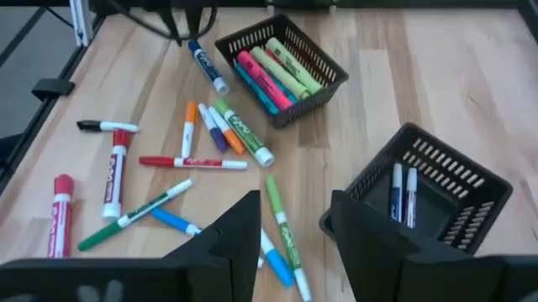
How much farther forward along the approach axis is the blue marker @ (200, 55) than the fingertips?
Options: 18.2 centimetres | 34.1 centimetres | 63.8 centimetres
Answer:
34.1 centimetres
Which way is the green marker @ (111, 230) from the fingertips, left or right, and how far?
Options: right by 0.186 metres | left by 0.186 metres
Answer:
left by 0.186 metres
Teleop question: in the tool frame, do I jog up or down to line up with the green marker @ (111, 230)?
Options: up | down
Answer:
down
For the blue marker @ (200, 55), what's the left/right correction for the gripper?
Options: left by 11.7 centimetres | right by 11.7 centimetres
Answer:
left by 11.7 centimetres
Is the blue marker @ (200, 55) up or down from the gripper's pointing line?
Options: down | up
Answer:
up
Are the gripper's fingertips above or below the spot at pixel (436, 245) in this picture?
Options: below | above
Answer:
above
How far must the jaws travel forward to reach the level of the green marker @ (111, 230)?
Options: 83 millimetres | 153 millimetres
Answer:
153 millimetres
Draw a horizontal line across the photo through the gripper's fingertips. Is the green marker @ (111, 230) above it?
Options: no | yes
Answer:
no
